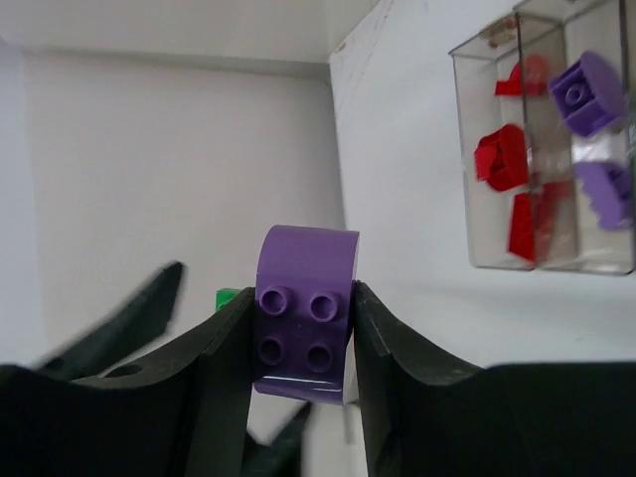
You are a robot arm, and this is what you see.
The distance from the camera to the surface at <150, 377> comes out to 7cm.
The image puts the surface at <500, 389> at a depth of 3cm.
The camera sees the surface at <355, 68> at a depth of 70cm.
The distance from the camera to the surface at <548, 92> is 35cm.
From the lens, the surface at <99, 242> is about 69cm away.
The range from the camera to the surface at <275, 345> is 12cm.
